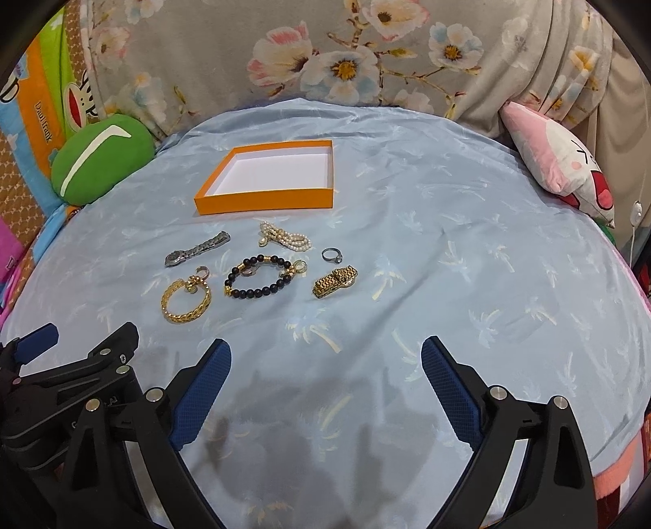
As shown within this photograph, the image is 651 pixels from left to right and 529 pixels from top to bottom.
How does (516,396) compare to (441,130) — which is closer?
(516,396)

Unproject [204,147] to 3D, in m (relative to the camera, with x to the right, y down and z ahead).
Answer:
(-0.321, -0.331, 0.547)

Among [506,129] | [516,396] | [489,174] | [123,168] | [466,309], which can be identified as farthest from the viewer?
[506,129]

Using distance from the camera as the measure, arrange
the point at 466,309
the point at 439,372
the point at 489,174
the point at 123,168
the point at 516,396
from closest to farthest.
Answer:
1. the point at 439,372
2. the point at 516,396
3. the point at 466,309
4. the point at 489,174
5. the point at 123,168

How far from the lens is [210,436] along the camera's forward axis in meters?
0.149

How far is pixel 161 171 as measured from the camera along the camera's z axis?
49.3cm

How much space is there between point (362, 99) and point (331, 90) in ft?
0.313

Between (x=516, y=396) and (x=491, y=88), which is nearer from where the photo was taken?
(x=516, y=396)

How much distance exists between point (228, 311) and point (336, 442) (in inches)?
6.12

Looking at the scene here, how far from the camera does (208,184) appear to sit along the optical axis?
363 mm

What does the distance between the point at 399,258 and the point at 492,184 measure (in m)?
0.345

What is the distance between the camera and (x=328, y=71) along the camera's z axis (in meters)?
0.512

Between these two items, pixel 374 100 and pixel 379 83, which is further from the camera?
pixel 374 100

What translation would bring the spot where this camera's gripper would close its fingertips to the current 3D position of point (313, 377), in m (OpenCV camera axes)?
(-0.012, 0.045, 0.057)

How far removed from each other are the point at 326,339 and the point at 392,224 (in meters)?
0.179

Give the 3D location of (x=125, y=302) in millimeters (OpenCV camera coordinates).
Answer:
(-246, 35, 235)

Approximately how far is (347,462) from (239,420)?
0.085 metres

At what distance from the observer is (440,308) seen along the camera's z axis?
22.5 centimetres

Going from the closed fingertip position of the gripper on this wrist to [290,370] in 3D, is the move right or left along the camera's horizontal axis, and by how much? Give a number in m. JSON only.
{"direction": "left", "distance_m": 0.030}

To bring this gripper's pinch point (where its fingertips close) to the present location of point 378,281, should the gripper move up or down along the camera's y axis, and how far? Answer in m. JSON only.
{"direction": "up", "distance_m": 0.028}

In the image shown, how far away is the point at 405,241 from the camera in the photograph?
28.9cm

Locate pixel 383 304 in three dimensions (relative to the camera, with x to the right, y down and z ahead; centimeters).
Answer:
(5.3, 3.0, 23.2)

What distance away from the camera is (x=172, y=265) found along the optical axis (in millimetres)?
273

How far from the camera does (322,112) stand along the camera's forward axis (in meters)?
0.538

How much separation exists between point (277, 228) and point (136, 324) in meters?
0.201

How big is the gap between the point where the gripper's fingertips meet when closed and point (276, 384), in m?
0.083

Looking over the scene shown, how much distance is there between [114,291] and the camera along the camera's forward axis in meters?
0.246
